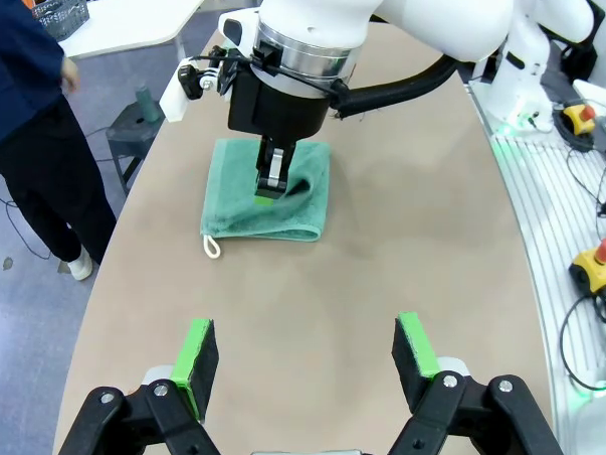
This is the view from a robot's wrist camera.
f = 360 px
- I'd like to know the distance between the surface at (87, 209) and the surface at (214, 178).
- It comes to 70.6 cm.
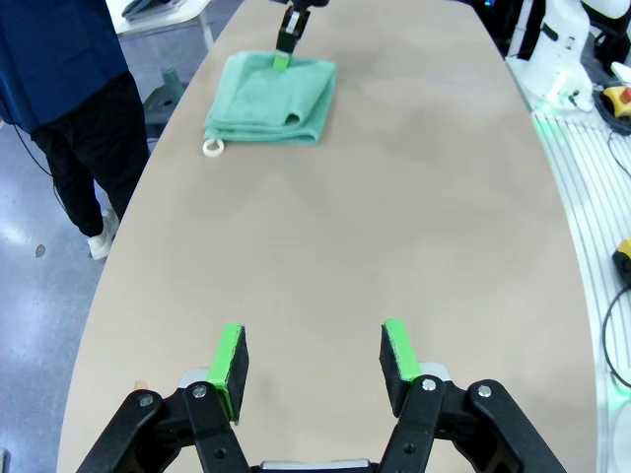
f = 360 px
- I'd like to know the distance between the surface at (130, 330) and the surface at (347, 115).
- It comes to 41.0 cm.
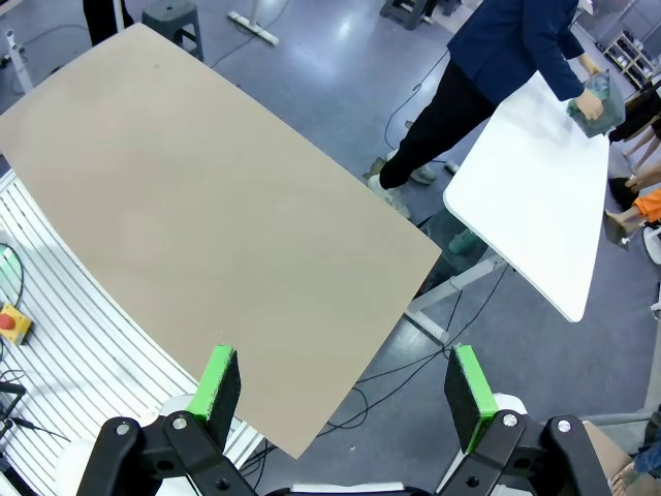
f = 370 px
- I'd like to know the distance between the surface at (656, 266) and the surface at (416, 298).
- It comes to 303.9 cm.
